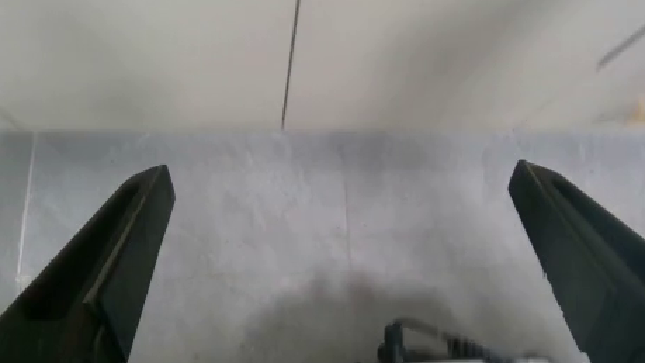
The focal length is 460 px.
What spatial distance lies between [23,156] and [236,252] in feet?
1.267

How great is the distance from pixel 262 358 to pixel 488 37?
0.576 metres

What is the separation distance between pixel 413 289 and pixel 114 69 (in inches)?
22.99

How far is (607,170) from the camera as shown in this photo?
966 millimetres

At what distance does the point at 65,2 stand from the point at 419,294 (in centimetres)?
67.0

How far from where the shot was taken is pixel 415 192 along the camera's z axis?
869mm

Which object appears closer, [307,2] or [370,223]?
[307,2]

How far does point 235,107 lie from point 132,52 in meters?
0.178

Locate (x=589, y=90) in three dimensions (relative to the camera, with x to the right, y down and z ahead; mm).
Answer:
(411, -140, 719)

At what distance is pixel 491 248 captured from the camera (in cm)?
85.4

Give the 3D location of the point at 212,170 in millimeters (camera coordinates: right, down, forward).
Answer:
(-197, -19, 822)

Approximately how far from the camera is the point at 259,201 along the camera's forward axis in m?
0.818

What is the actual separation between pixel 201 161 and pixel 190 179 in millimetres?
39

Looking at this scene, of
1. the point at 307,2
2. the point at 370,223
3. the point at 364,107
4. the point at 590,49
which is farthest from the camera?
the point at 370,223

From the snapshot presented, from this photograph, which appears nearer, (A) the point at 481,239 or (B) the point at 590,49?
(B) the point at 590,49

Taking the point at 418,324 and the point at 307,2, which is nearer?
the point at 307,2

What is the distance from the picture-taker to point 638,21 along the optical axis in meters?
0.552

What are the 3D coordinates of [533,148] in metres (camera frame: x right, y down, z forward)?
(0.431, -0.068, 0.951)

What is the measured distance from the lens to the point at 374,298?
79.3cm

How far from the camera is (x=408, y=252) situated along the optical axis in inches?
32.63

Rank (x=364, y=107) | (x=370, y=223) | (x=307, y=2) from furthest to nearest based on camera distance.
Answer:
(x=370, y=223) > (x=364, y=107) > (x=307, y=2)

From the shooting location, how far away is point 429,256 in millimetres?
831

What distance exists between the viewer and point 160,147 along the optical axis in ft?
2.690
